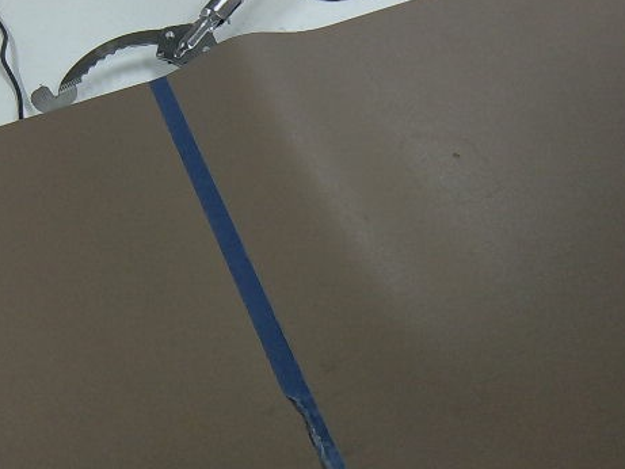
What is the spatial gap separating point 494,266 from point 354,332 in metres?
0.07

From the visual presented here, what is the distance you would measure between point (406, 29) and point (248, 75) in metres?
0.10

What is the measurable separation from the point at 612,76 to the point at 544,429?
0.672ft

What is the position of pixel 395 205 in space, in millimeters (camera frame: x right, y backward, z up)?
(39, -303, 14)

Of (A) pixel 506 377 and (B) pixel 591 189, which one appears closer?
(A) pixel 506 377

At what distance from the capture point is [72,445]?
0.783ft

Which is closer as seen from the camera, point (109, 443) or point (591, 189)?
point (109, 443)

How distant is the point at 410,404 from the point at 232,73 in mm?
205

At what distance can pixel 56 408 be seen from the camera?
24.7cm

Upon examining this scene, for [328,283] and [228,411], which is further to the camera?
[328,283]

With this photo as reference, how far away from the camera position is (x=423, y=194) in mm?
306

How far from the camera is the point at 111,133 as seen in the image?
0.33m

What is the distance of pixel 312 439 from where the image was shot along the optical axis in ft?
0.79

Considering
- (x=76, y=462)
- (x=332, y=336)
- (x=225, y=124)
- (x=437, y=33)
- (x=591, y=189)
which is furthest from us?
(x=437, y=33)

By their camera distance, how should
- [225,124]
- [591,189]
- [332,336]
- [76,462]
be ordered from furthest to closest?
[225,124] → [591,189] → [332,336] → [76,462]

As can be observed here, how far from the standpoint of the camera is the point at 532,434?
0.24 m

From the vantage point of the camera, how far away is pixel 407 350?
26.1 centimetres

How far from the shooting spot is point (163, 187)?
309 mm

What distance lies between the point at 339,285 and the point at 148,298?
8.5 cm

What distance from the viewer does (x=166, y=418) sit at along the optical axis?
9.63 inches

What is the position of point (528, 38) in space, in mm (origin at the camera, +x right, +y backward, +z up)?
(122, -368, 111)

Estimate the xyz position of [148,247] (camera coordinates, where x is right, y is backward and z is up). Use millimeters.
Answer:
(-76, -290, -6)

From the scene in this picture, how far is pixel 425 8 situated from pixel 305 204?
16.1 centimetres
